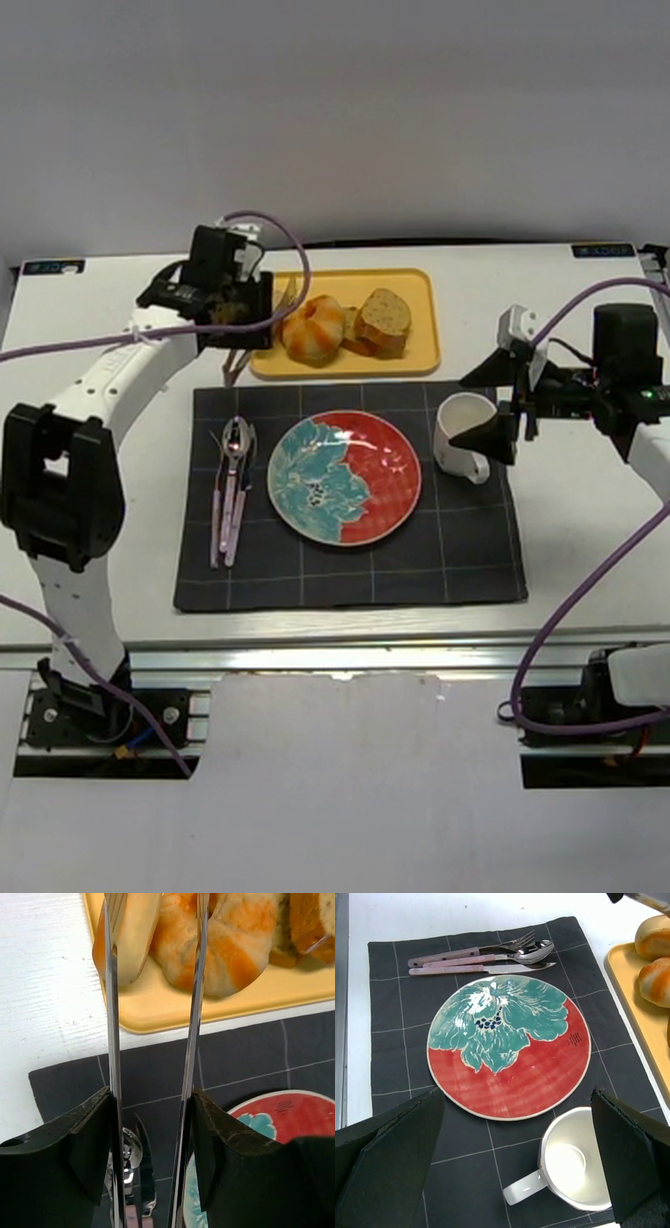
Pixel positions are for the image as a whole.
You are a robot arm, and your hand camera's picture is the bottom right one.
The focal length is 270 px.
- Ignoring left-right and up-down, how far ahead of the fingers along the approach axis is the white mug at [574, 1161], in centimetres? Just the number.
= 3.1
- Sideways, where's the white mug at [574, 1161] compared to the fingertips, in centimetres? Just the number. Count right as positive.
= 5.9
- How far must the fingertips go to be at the cutlery at [483, 958], in centimetres? Just the number.
= 35.1
